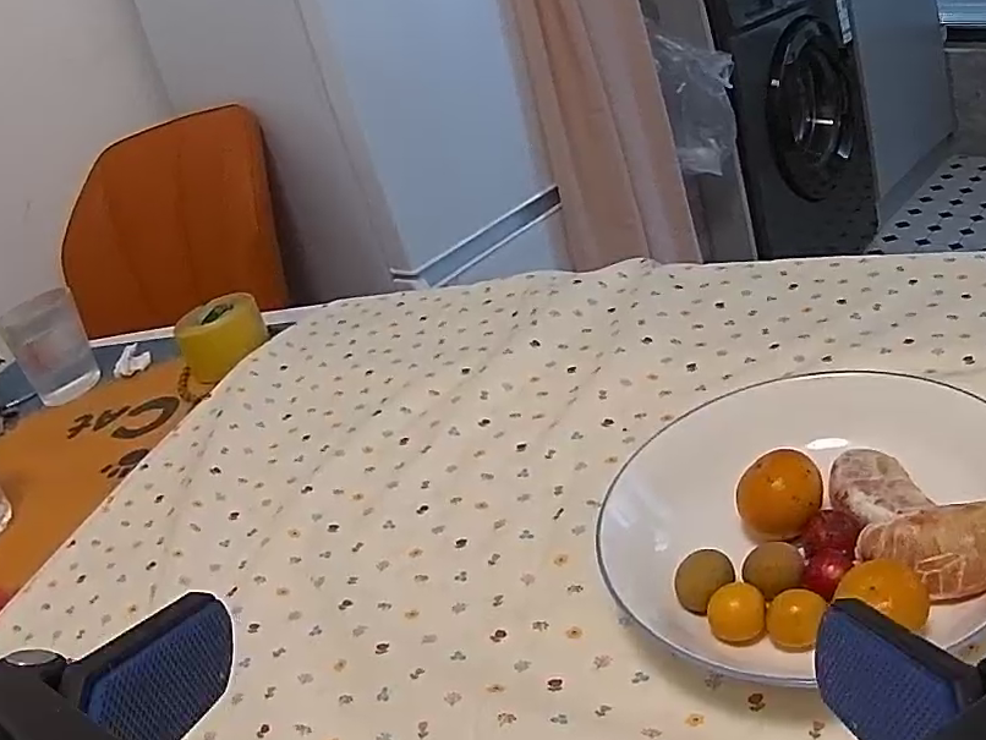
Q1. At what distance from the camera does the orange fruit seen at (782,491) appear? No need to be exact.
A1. Approx. 0.40 m.

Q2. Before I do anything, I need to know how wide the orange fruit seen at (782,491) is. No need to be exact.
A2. Approx. 0.04 m.

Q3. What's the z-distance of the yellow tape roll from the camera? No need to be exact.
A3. Approx. 0.76 m.

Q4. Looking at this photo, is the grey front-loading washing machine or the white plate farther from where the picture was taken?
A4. The grey front-loading washing machine.

